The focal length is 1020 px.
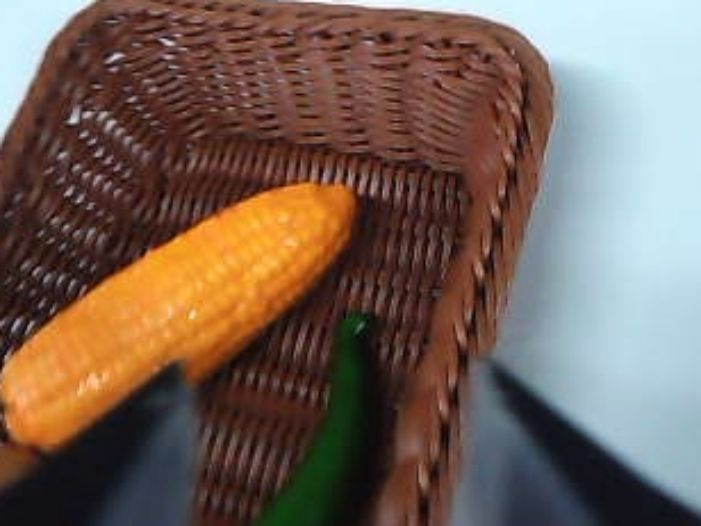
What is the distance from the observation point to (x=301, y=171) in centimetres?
39.4

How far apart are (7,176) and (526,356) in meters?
0.193

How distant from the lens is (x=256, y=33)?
36.2 centimetres

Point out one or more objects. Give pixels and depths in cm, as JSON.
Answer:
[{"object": "basket", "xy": [271, 80], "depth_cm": 37.9}, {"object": "corn", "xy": [183, 306], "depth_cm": 33.1}]

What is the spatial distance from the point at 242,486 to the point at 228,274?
0.237 feet

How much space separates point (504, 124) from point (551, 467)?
230 millimetres

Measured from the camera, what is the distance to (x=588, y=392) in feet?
1.135

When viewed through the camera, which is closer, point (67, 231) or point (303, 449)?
point (303, 449)

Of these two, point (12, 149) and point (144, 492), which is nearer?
point (144, 492)

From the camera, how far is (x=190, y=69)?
1.286ft

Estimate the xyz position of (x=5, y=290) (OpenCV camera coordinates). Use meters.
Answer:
(-0.122, 0.010, 0.364)

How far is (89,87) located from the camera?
0.386 m

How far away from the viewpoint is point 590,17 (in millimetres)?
402

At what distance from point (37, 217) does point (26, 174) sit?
16 millimetres

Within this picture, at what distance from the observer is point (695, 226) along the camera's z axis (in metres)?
0.358

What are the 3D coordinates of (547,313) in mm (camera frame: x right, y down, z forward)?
(68, 17, 360)

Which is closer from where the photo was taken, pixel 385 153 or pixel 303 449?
pixel 303 449

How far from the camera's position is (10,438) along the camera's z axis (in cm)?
36.2
